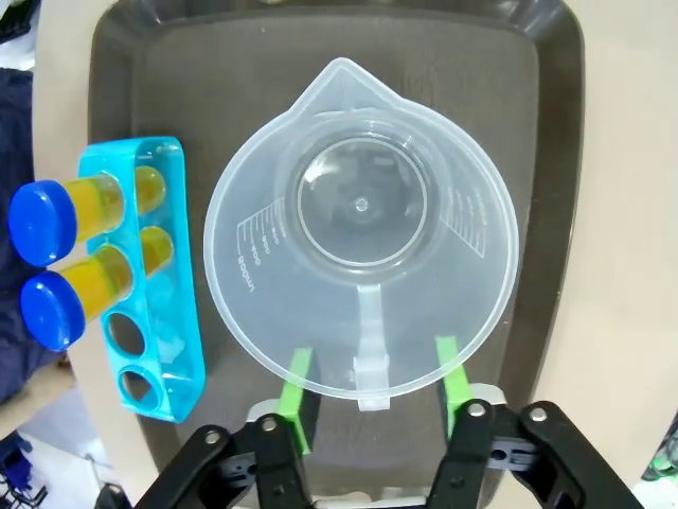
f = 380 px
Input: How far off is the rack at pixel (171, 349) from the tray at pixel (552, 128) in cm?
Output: 26.2
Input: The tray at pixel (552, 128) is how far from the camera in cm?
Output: 19.0
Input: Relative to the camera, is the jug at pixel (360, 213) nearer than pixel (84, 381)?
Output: Yes.
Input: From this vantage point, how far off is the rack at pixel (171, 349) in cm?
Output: 21.6
